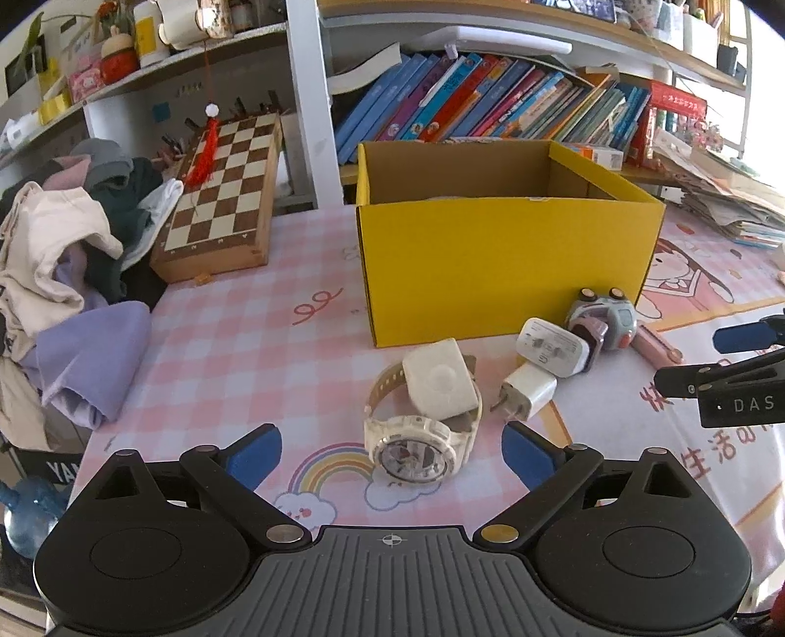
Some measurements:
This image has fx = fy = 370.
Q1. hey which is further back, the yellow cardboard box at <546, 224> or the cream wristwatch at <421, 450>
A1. The yellow cardboard box is the more distant one.

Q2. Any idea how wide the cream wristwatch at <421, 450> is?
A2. 6.5 cm

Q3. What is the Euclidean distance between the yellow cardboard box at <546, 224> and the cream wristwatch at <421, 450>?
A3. roughly 16.6 cm

